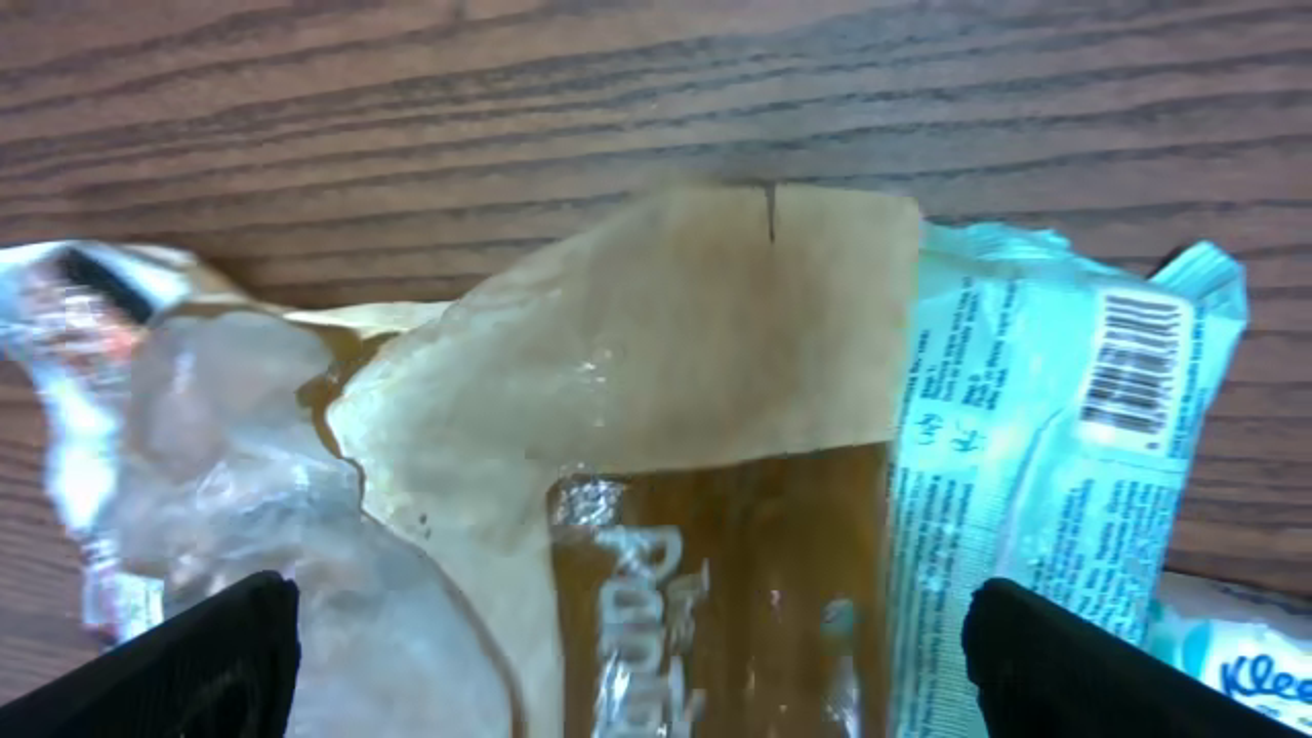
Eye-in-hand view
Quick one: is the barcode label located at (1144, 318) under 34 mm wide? Yep
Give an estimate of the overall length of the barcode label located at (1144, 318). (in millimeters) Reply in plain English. I'd say 28 mm.
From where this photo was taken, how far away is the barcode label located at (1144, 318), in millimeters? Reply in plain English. About 118 mm.
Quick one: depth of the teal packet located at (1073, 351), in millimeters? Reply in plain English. I'd say 119 mm.
